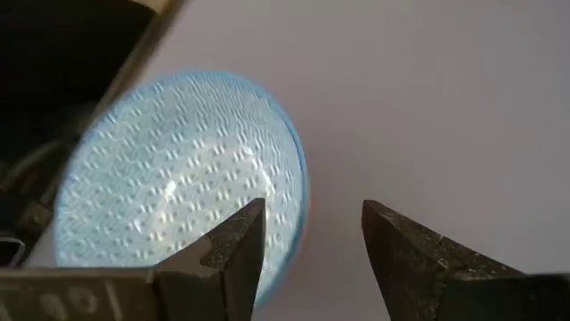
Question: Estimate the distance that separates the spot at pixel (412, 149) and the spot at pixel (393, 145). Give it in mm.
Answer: approx. 12 millimeters

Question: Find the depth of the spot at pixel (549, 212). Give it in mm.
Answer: approx. 150 millimeters

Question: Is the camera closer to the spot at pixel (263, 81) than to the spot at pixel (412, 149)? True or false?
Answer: false

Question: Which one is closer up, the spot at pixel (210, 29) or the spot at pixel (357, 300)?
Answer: the spot at pixel (357, 300)

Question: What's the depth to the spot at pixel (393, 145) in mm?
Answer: approx. 180 millimeters

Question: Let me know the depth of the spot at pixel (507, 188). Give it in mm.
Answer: approx. 158 millimeters

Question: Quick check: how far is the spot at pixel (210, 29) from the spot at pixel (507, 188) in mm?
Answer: approx. 243 millimeters

